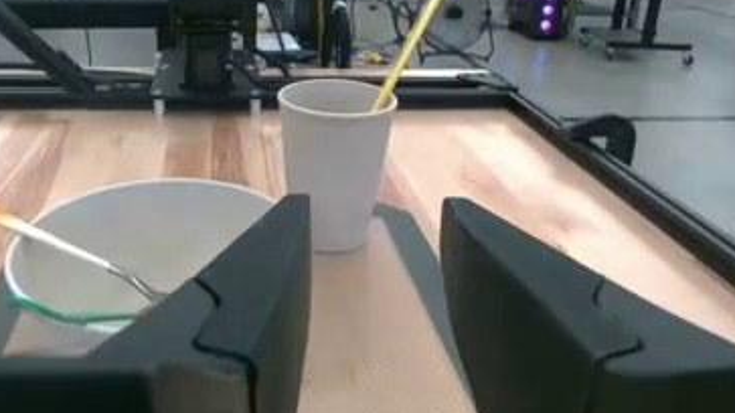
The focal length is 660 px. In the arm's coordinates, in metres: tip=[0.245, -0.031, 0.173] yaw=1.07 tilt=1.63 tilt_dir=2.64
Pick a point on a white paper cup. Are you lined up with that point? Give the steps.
White paper cup: at (335, 128)
Where the gripper would land, going straight down: below the picture
Gap right in the picture ≈ 0.007 m
Gap up in the picture ≈ 0.307 m
Picture right, in the arm's axes = (cos(yaw), sin(yaw)) = (cos(1.07), sin(1.07)) = (0.480, 0.877)
Picture up, in the arm's axes = (-sin(yaw), cos(yaw)) = (-0.877, 0.480)
Move = gap right * picture right + gap up * picture up = 0.007 * (0.480, 0.877) + 0.307 * (-0.877, 0.480) = (-0.266, 0.153) m
New position = tip + move = (0.245, -0.031) + (-0.266, 0.153) = (-0.021, 0.122) m
Distance to move = sqrt((-0.266)^2 + 0.153^2) = 0.307 m
Lined up (within 0.02 m)? 0.307 >= 0.02, so no
